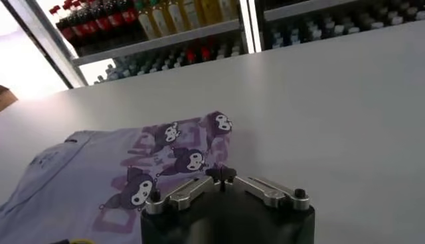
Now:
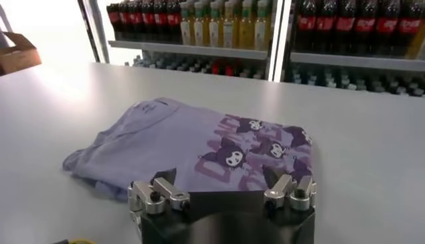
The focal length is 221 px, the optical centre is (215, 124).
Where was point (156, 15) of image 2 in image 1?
[110, 17]
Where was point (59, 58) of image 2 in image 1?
[36, 91]
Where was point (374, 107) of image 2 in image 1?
[374, 48]
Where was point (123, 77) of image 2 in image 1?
[88, 100]
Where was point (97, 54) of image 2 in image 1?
[66, 78]
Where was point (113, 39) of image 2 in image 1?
[76, 57]
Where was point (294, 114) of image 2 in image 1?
[283, 86]
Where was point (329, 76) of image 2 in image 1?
[311, 25]
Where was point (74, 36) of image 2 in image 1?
[41, 64]
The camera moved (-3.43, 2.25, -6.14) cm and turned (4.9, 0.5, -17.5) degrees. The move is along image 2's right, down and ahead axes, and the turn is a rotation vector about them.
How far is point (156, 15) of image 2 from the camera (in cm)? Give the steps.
Match in image 1: (110, 17)
Lens distortion: small
With the camera's turn undone = (110, 17) rotated by (-4.9, -0.5, 17.5) degrees = (145, 13)
Disparity in x = 145 - 156 = -11 px
Pixels from centre = 145 - 215 = -70 px
Depth = (focal length * move right - pixels from centre * move ahead) / disparity = (221 * (-3.43) - (-70) * (-6.14)) / (-11) = (-758.03 - 429.8) / (-11) = -1187.83 / (-11) = 108.0 cm
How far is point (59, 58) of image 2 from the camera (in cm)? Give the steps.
Match in image 1: (36, 91)
Lens distortion: small
With the camera's turn undone = (36, 91) rotated by (-4.9, -0.5, 17.5) degrees = (51, 58)
Disparity in x = 51 - 59 = -8 px, too small to triangulate
Estimated depth: about 234.4 cm
